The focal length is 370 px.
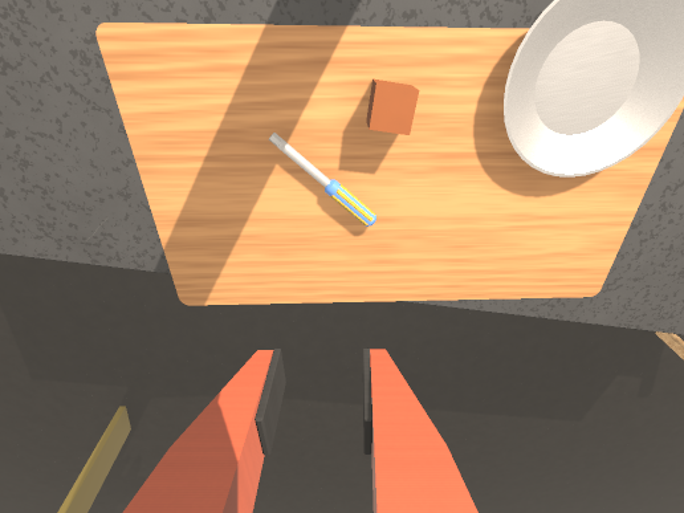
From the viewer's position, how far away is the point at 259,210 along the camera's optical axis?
1.319 ft

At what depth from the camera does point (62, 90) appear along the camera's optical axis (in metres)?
0.343

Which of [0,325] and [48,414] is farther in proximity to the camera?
[48,414]

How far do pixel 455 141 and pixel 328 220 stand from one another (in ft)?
0.511

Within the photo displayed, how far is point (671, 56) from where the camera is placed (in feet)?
1.034

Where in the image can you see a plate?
[602,69]

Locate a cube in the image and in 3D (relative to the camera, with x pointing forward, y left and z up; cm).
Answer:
(391, 106), at (31.5, -4.3, 12.7)

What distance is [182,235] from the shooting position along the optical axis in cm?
41.7

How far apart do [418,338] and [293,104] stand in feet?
5.174

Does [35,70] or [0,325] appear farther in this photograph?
[0,325]

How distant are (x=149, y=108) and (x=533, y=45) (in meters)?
0.345

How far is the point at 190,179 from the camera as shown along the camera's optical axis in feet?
1.261

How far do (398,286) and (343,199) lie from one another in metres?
0.142

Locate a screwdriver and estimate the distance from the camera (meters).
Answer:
(329, 184), 0.373 meters

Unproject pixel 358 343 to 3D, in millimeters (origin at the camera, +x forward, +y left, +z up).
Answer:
(1778, -84, -431)

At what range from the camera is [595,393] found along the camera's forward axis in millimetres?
2004

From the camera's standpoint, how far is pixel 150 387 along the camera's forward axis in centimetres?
191.1

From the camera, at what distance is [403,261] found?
0.437 metres

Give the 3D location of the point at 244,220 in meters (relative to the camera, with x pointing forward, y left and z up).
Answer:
(0.408, 0.106, 0.039)

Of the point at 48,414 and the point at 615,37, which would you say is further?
the point at 48,414
